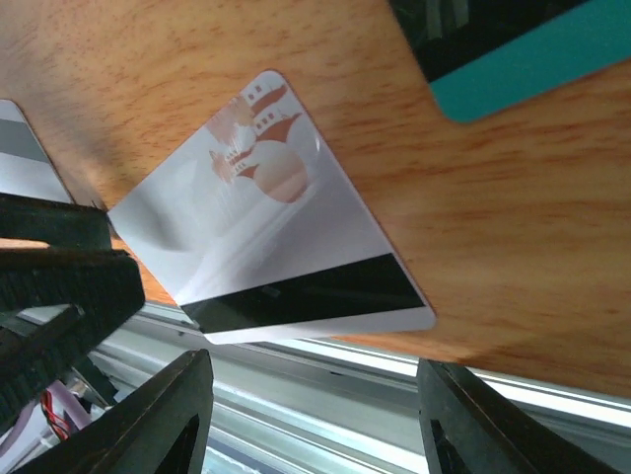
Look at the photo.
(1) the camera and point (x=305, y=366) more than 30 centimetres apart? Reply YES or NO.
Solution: NO
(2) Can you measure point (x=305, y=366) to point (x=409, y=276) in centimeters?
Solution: ~8.8 centimetres
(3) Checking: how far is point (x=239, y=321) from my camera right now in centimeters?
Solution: ~11.4 centimetres
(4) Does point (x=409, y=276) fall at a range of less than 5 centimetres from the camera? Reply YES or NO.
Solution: NO
